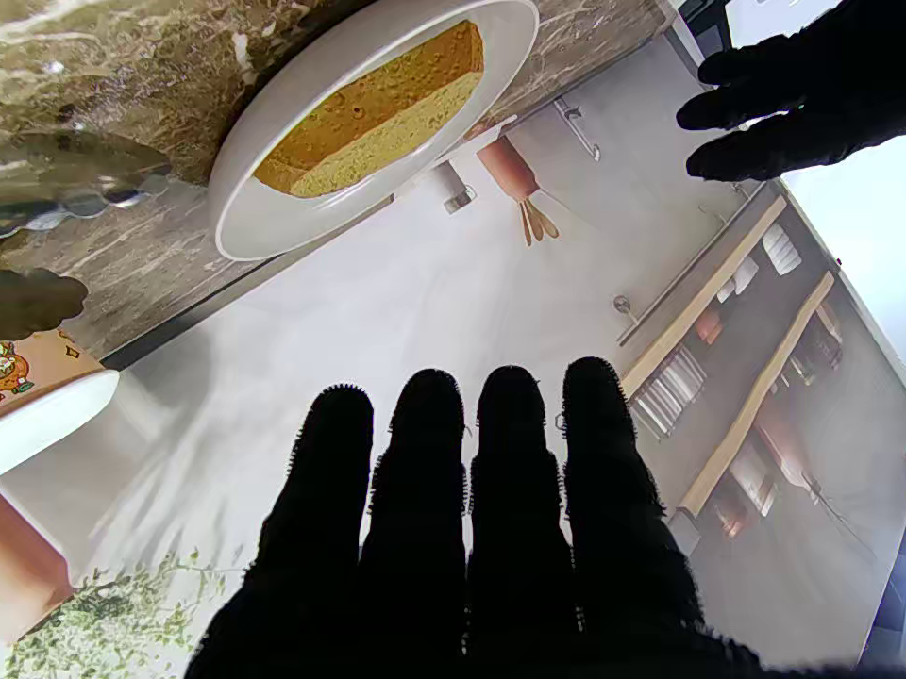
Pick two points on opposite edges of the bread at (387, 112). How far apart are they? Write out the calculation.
Actual size ≈ 16.7 cm
Opposite edges: (264, 182), (483, 59)
Size in pixels = √((483 − 264)² + (182 − 59)²) = 251 px
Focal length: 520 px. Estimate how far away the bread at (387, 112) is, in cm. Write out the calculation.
Depth = focal length × actual size ÷ size in pixels = 520 × 16.7 ÷ 251 = 34.6 cm
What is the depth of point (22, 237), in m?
0.231
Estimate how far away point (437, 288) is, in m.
0.749
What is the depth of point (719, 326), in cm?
94.8
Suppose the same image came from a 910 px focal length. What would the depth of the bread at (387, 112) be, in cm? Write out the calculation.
Depth = focal length × actual size ÷ size in pixels = 910 × 16.7 ÷ 251 = 60.5 cm
